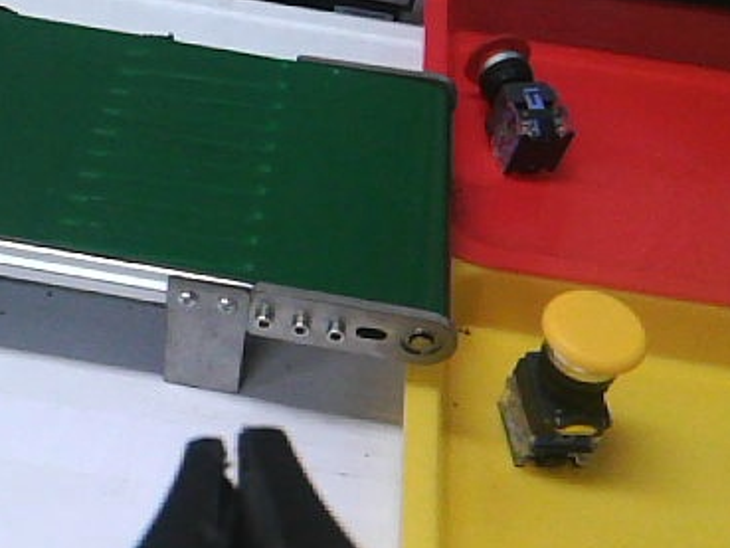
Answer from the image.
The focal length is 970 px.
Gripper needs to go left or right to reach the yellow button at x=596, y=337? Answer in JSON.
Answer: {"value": "right"}
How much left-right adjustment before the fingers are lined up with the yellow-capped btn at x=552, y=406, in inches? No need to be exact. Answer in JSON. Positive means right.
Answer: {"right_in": 5}
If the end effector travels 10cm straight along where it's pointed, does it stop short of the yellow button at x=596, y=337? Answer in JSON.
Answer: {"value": true}
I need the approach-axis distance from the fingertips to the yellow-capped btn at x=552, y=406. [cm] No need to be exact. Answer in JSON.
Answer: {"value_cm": 24}
